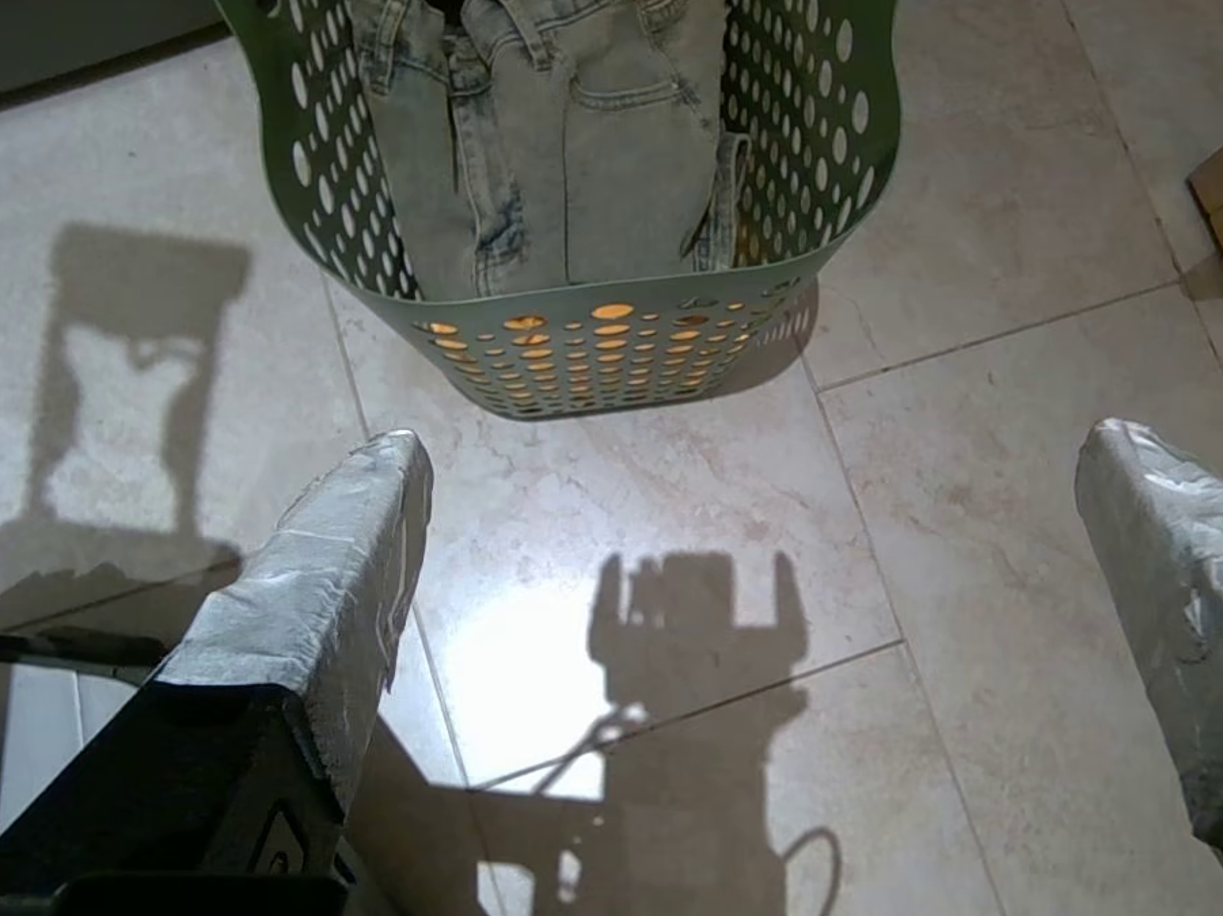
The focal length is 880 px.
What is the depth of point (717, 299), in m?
0.41
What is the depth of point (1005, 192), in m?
0.75
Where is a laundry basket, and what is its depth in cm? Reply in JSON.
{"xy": [634, 342], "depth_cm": 47.3}
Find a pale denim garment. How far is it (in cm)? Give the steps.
Position in the image: (562, 155)
Edge pixels: (382, 150), (718, 111)
Apparent size = sqrt((718 - 382)^2 + (150 - 111)^2) = 338 px
True size ≈ 22.0 cm
Depth = focal length * true size / apparent size = 880 * 22.0 / 338 = 57.3 cm
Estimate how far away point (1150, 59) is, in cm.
78.6
